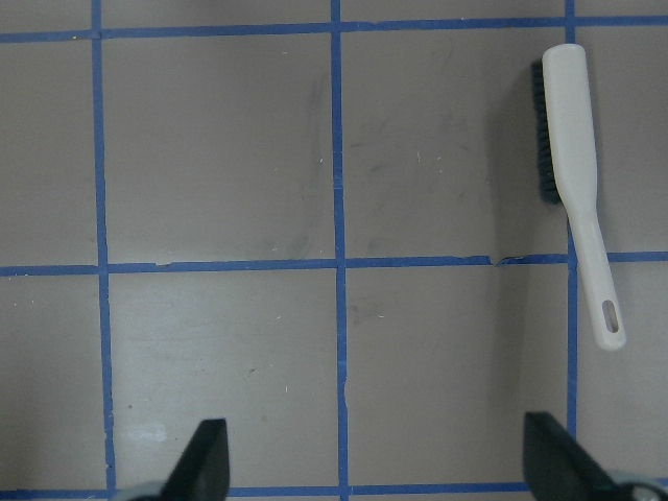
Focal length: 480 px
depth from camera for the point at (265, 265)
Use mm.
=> 497 millimeters
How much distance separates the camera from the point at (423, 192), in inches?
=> 19.4 inches
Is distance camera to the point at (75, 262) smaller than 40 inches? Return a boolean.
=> true
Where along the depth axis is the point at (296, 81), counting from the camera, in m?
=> 0.488 meters
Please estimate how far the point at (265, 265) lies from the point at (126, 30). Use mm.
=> 274 millimeters
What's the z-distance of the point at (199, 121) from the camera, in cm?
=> 49.0 centimeters
